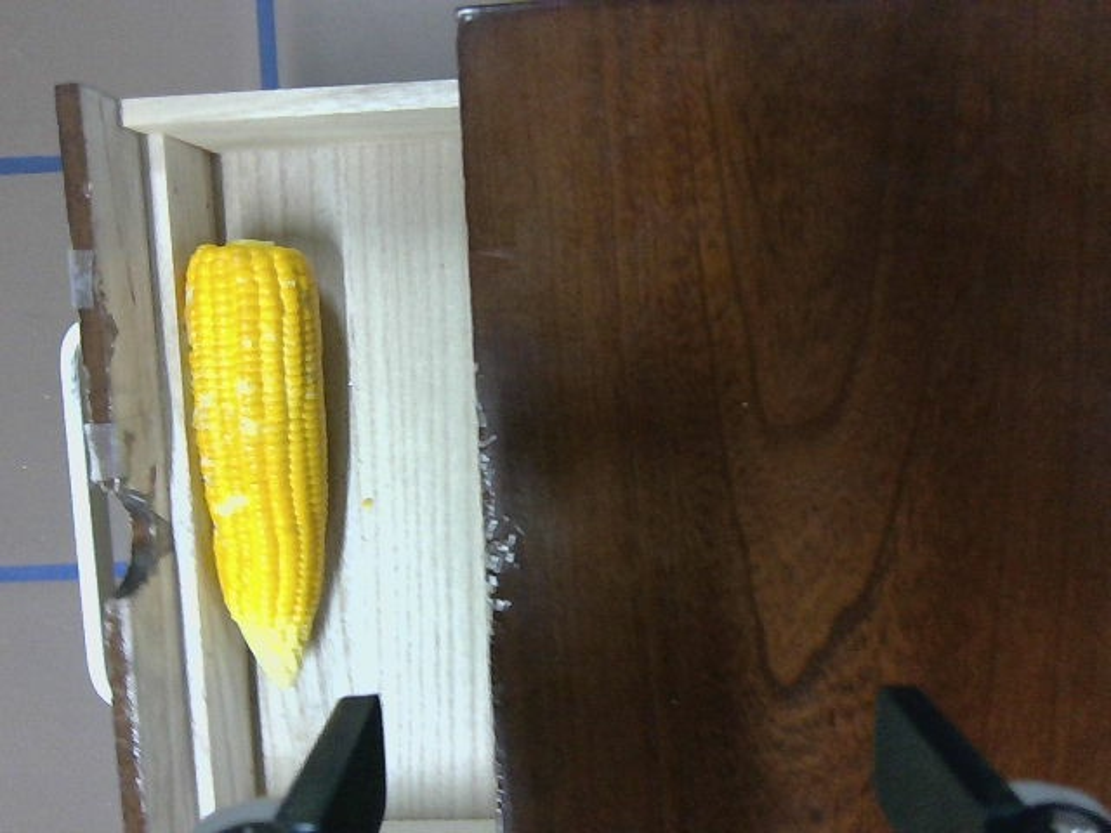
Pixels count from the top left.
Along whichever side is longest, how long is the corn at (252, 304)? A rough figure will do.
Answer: 20 centimetres
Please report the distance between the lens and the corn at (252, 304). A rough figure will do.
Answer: 32 centimetres
